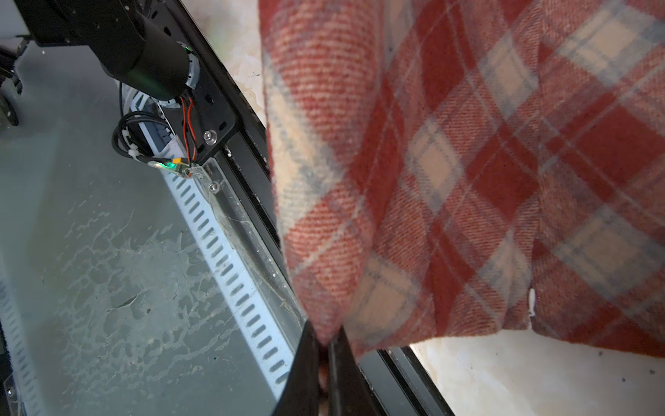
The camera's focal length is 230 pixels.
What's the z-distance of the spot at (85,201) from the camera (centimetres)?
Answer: 32.2 cm
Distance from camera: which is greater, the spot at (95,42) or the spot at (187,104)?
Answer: the spot at (187,104)
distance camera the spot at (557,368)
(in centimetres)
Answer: 16.4 cm
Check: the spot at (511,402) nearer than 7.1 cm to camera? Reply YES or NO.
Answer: NO
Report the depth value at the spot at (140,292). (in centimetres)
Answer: 28.1 cm
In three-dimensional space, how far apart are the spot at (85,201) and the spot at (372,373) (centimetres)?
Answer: 41.4 cm
